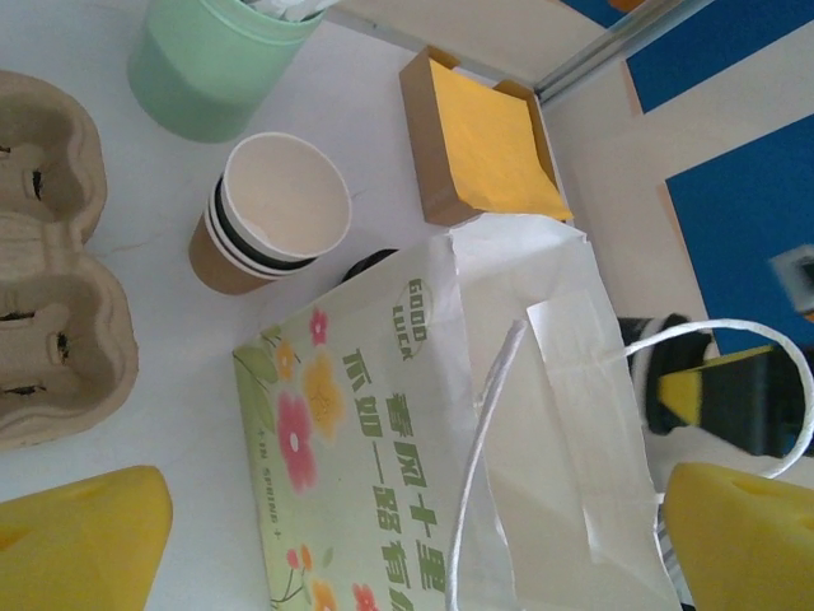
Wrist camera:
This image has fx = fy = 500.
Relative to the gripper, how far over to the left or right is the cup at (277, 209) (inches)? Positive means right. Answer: -4.1
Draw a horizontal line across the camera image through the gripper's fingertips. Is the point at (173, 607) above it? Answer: no
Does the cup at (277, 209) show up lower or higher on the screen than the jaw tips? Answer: higher
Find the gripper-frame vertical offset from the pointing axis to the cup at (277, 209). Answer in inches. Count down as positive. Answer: 1.1
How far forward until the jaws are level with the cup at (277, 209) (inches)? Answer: 12.1
